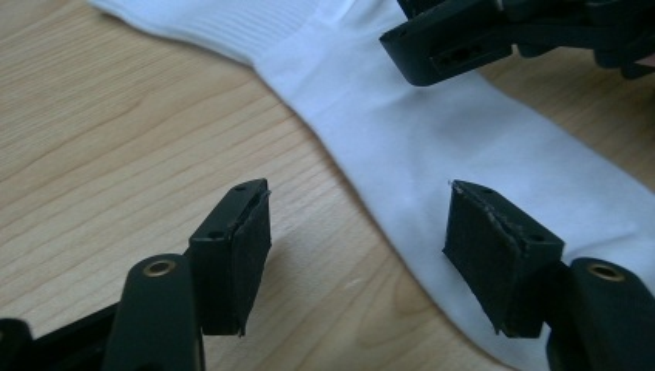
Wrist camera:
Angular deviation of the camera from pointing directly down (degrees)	29
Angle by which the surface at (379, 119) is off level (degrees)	0
